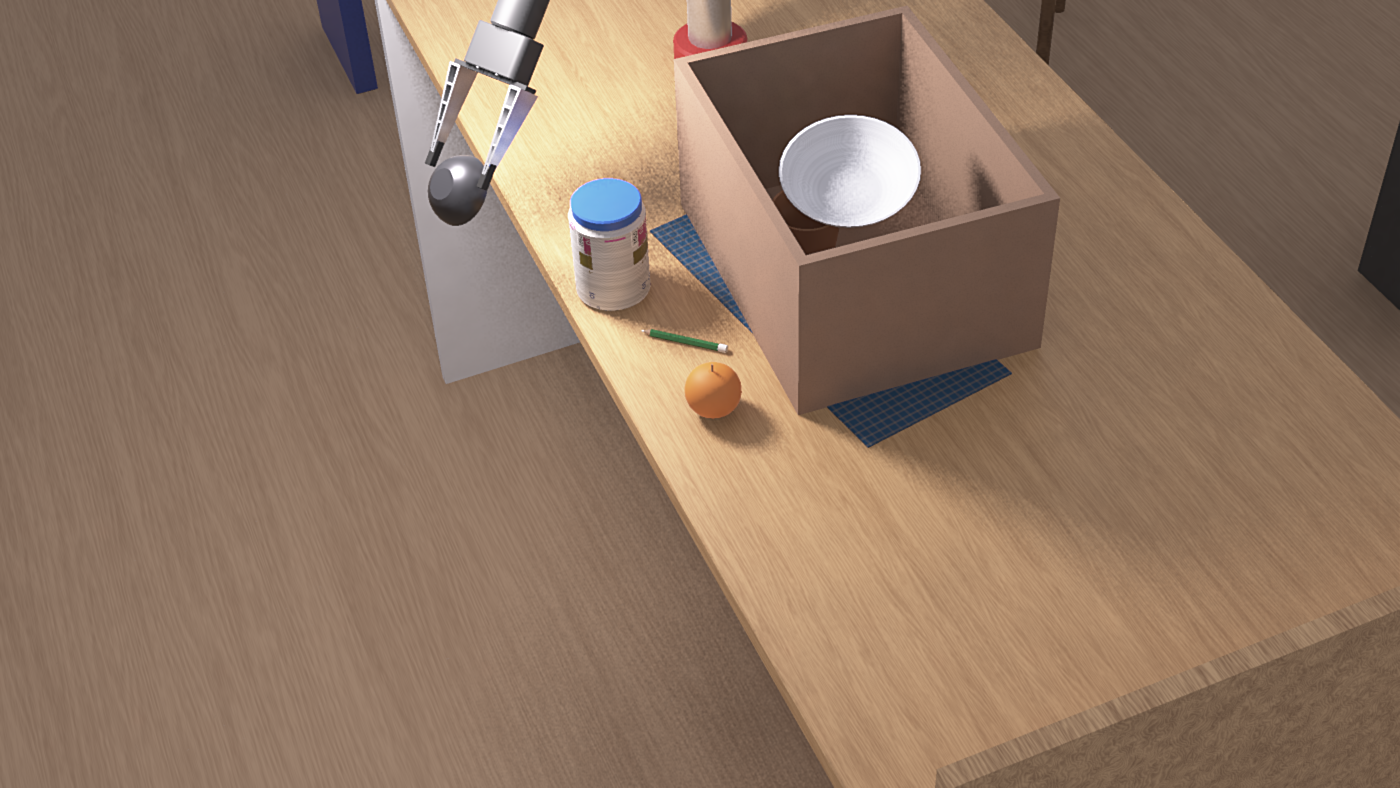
What's the camera's distance to the bowl at (456, 190)?
A) 218 cm
B) 355 cm
A) 218 cm
Farther one, the pencil at (686, 340) or the spot at (254, 536)?
A) the pencil at (686, 340)
B) the spot at (254, 536)
B) the spot at (254, 536)
Say the depth of the jar at (609, 244).
A) 215 cm
B) 419 cm
A) 215 cm
